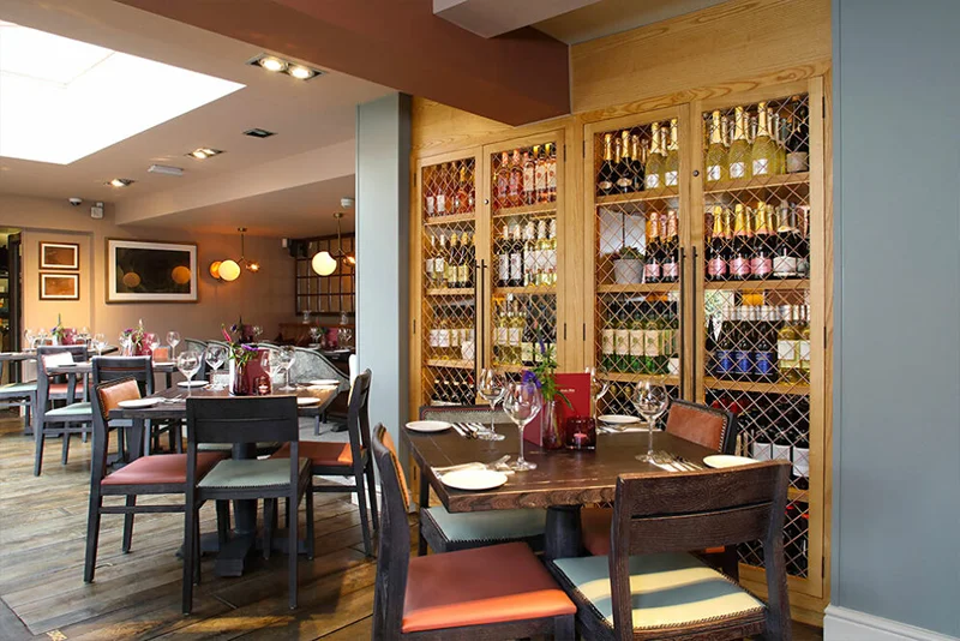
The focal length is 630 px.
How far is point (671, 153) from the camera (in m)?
3.117
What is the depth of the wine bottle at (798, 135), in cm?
274.4
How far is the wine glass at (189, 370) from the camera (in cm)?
366.4
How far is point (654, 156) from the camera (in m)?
3.174
